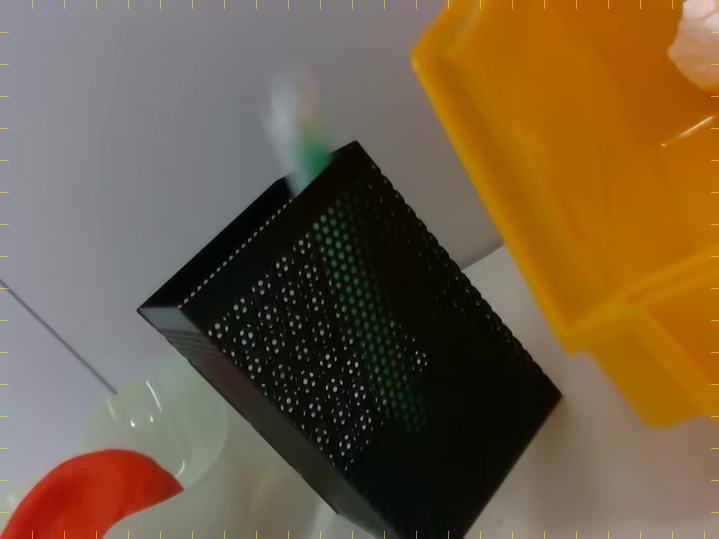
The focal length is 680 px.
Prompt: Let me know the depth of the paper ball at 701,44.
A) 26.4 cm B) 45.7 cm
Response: A) 26.4 cm

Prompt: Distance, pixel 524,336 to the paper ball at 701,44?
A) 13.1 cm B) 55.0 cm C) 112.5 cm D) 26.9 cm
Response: A) 13.1 cm

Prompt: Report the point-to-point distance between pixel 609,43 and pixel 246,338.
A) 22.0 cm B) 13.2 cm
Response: A) 22.0 cm

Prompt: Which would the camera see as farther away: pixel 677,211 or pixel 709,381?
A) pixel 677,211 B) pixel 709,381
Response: A) pixel 677,211

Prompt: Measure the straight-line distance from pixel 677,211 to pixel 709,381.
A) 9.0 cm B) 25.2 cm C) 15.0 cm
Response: C) 15.0 cm

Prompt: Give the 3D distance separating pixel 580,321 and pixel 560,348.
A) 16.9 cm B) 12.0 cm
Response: B) 12.0 cm

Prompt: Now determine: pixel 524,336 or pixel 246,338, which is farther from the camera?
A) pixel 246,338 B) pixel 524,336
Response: B) pixel 524,336

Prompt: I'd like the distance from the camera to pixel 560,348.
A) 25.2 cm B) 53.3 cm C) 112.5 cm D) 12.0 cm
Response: A) 25.2 cm

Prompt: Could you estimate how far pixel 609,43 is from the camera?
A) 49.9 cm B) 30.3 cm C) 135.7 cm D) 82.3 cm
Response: B) 30.3 cm

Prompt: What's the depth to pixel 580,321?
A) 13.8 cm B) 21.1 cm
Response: A) 13.8 cm

